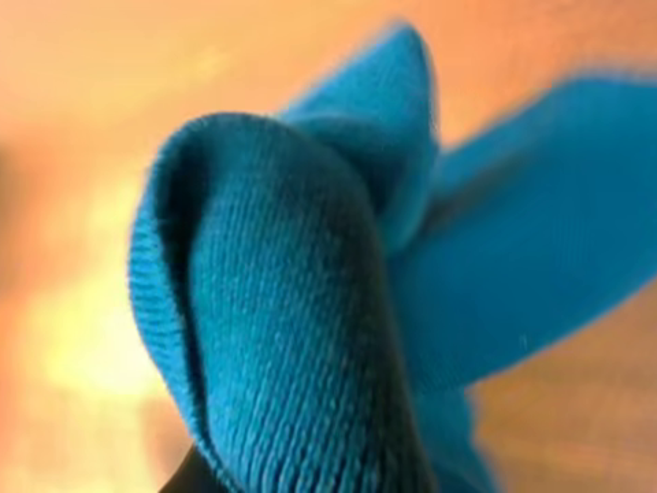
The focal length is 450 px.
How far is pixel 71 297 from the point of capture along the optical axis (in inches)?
20.51

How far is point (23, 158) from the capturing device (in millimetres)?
663

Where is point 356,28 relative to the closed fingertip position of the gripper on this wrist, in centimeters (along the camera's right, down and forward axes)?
(3.3, -22.0, 28.5)

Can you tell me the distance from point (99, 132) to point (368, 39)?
1.270ft

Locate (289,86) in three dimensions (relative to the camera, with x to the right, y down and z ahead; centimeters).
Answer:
(-3.7, -14.6, 40.5)

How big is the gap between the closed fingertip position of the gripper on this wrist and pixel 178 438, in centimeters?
35.5

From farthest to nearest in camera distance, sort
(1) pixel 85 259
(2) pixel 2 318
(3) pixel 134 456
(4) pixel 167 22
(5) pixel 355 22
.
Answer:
(2) pixel 2 318, (1) pixel 85 259, (4) pixel 167 22, (3) pixel 134 456, (5) pixel 355 22

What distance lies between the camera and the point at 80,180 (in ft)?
1.846

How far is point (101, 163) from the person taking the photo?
21.34 inches

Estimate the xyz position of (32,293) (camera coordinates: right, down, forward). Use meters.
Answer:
(-0.408, 0.065, 0.571)

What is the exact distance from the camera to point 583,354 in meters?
0.260

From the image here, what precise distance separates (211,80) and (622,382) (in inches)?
16.96

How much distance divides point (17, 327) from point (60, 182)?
212mm

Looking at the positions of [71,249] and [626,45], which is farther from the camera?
[71,249]

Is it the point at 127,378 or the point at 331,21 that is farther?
the point at 127,378

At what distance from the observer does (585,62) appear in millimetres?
288

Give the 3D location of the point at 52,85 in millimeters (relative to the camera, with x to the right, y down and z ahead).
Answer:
(-381, -223, 575)

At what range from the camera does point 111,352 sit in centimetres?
46.3

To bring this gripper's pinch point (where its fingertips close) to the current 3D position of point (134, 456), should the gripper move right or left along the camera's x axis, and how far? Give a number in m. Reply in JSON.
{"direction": "left", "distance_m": 0.180}

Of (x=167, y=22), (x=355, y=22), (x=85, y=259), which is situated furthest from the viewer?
(x=85, y=259)

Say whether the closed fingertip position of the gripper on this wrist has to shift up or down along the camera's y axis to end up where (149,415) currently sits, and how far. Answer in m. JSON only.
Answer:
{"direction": "down", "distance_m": 0.130}

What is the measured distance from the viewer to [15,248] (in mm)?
620

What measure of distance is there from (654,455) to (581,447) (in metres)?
0.031

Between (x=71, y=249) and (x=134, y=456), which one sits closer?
(x=134, y=456)

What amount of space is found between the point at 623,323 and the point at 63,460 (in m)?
0.544

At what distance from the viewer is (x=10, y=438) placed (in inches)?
21.01
